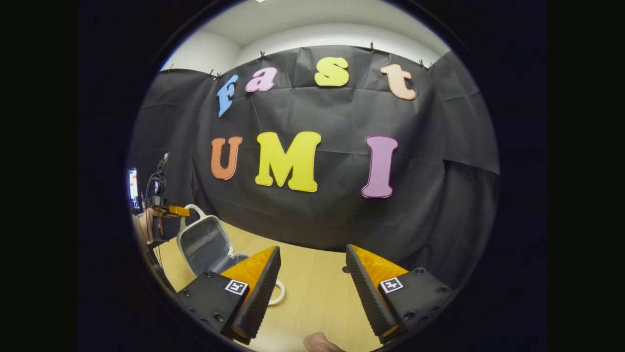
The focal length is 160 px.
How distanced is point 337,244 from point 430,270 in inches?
27.49

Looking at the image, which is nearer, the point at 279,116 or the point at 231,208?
the point at 279,116

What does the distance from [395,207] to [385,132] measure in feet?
1.320

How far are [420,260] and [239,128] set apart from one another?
4.821 ft

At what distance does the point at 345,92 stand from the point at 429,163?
0.574 meters

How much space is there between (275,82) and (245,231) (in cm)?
103.0

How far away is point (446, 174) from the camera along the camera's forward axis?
629 mm

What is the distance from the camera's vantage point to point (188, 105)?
81.5 cm

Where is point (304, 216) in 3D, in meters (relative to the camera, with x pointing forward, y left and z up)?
(0.773, 0.023, -0.142)

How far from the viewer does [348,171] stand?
66.5cm

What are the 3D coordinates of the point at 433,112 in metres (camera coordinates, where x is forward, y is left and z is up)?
(0.569, -0.671, 0.482)

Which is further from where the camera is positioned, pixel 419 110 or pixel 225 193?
pixel 225 193

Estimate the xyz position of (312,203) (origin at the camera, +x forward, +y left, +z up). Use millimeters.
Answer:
(740, -17, -63)

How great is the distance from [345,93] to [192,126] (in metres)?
1.113

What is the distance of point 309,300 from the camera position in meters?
0.478

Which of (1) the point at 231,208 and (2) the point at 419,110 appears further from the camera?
(1) the point at 231,208

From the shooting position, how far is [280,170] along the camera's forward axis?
756 mm

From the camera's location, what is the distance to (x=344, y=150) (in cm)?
65.9

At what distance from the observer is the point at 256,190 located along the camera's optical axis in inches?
32.46

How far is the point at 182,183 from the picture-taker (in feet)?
3.003

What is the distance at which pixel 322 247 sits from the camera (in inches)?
32.57
